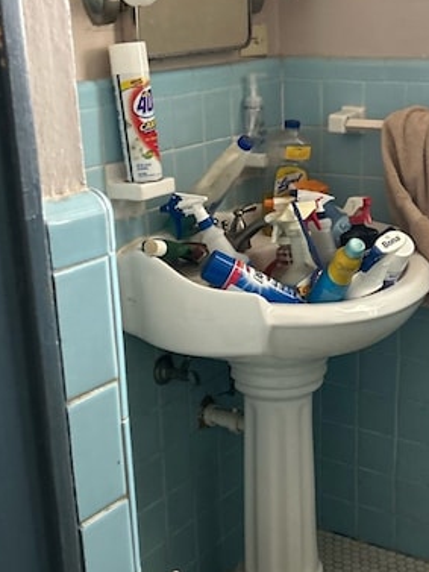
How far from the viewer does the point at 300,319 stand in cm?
160

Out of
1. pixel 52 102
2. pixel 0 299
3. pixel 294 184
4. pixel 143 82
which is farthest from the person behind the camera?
pixel 294 184

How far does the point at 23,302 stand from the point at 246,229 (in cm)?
129

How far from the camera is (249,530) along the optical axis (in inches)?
77.6

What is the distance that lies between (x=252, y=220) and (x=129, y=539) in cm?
119

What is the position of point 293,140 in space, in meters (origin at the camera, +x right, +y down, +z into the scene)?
(0.18, -0.32, 2.07)

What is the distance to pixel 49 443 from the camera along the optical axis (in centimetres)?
61

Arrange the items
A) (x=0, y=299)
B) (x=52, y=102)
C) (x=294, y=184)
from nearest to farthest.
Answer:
(x=0, y=299) < (x=52, y=102) < (x=294, y=184)

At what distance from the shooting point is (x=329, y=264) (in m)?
1.70

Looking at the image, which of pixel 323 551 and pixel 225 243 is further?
pixel 323 551

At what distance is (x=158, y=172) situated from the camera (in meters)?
1.70

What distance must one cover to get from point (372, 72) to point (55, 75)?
145 cm

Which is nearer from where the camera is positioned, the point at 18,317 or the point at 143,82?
the point at 18,317

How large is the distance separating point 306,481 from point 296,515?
0.25ft

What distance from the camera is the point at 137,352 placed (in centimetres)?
184

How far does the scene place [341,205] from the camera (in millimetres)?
2098

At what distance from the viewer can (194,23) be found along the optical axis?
1844 mm

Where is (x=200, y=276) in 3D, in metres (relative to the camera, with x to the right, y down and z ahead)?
(-0.02, -0.02, 1.71)

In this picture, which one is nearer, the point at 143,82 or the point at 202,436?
the point at 143,82

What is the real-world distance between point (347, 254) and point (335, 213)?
0.20 meters

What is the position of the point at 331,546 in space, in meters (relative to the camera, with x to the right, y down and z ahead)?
(0.30, 0.67, 2.31)

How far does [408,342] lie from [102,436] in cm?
150

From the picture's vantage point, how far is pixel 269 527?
1.94 metres
